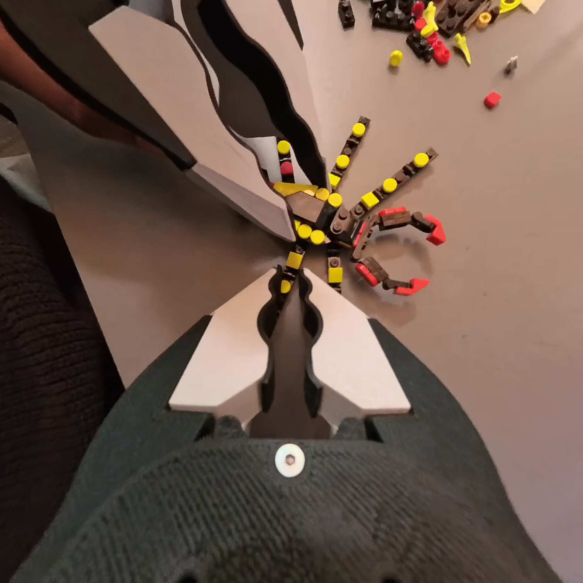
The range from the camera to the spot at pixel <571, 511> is 13.6 centimeters.
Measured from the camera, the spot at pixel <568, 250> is 15.0 centimeters away.
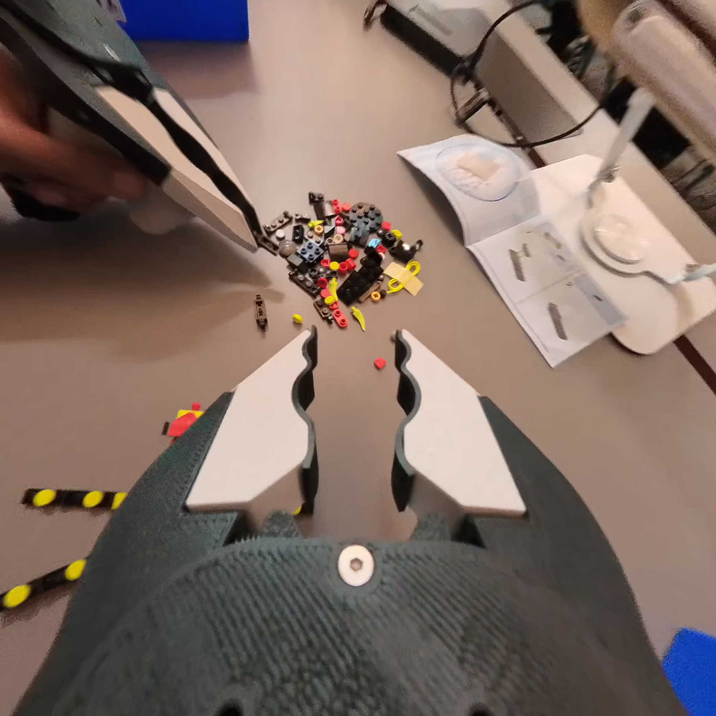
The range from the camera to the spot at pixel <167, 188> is 17.1 centimeters.
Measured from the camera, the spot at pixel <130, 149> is 15.3 centimeters away.
